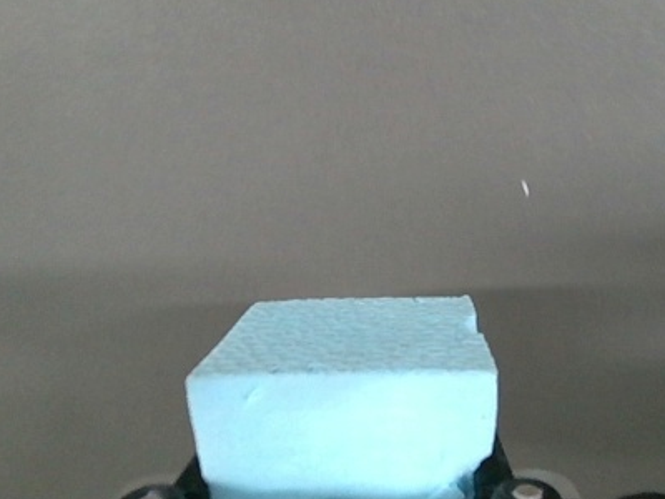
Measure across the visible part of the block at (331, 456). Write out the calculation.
Real size ≈ 5.2 cm
Edges: (198, 456), (486, 456)
Apparent size = 486 - 198 = 288 px
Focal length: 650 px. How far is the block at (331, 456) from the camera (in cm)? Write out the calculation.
Distance from the camera = focal length * real size / apparent size = 650 * 5.2 / 288 = 11.7 cm
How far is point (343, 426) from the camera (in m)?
0.114
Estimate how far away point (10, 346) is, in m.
0.263
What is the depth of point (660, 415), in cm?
26.2
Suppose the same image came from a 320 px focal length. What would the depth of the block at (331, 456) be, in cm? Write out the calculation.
Distance from the camera = focal length * real size / apparent size = 320 * 5.2 / 288 = 5.8 cm
